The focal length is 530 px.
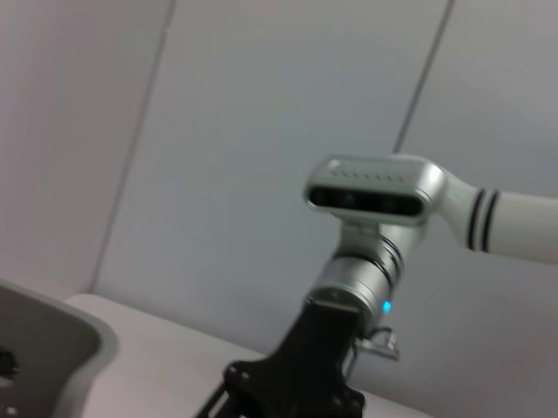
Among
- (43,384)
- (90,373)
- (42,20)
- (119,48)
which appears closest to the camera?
(90,373)

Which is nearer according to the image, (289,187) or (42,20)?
(42,20)

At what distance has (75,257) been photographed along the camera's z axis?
30.67 inches

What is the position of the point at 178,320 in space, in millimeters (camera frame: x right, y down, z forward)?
(-152, 174, 852)

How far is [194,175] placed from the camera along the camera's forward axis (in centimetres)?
82.1

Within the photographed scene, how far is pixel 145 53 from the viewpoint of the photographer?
78.1cm

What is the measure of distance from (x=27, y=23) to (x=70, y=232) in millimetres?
306

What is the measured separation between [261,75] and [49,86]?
0.307 metres

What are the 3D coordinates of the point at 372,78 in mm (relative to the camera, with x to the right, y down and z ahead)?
(143, -194, 770)

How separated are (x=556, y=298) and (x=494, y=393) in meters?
0.169

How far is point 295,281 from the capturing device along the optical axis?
0.821 meters

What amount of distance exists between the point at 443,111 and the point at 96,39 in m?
0.475

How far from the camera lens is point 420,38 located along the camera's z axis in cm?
75.6

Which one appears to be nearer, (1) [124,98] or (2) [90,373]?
(2) [90,373]

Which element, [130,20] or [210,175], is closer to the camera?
[130,20]

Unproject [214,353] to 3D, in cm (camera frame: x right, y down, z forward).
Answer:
(-8.5, 20.3, 76.3)

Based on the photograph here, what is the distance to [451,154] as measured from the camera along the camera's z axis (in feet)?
2.521

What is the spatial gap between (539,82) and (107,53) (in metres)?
0.583

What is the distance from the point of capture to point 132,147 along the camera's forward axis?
82.5 centimetres

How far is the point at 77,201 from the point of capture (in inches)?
28.92

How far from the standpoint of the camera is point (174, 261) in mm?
842

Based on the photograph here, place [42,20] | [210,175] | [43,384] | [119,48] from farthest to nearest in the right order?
[210,175]
[119,48]
[42,20]
[43,384]

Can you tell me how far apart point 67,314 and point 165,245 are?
1.709 ft
